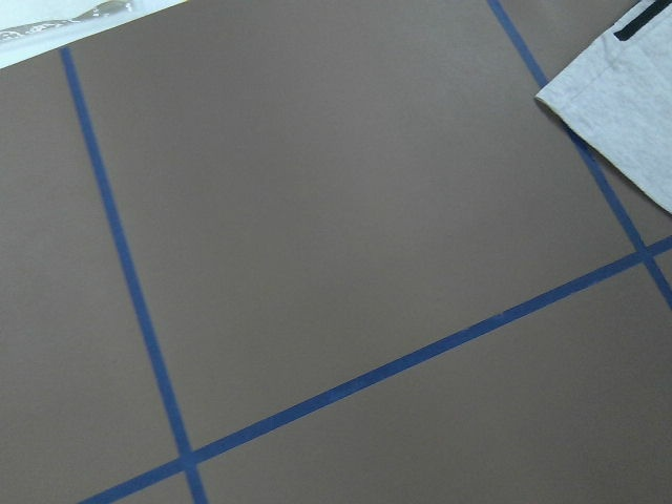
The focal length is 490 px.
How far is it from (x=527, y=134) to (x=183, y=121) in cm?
31.2

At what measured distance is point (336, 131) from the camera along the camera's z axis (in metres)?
0.441

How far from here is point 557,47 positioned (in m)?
0.462

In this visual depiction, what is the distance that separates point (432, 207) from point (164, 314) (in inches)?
9.54

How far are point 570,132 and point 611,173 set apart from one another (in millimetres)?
51

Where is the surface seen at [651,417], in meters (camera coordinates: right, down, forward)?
(0.244, 0.126, 0.376)

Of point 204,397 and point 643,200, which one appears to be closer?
point 204,397

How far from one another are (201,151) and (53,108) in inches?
5.83

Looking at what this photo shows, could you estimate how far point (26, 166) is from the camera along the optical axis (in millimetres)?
436

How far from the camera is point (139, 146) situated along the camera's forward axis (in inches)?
17.32

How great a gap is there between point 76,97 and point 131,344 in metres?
0.240

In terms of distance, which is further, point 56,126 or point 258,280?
point 56,126

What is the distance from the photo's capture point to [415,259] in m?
0.410

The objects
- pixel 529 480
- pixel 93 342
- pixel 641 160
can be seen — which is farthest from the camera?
pixel 641 160

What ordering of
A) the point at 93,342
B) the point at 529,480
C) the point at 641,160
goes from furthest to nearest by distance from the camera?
the point at 641,160 > the point at 93,342 > the point at 529,480

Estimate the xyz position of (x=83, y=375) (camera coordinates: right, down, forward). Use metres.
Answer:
(-0.202, 0.096, 0.390)

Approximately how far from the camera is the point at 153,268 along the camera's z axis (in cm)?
41.1

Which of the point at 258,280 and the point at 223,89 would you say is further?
the point at 223,89

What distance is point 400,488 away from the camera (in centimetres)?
36.6

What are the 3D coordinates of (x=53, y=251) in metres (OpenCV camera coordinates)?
(-0.242, -0.003, 0.416)

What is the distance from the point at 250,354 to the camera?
0.393 metres

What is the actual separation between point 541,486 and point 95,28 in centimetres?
57.3

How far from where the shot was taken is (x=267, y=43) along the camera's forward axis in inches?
18.34
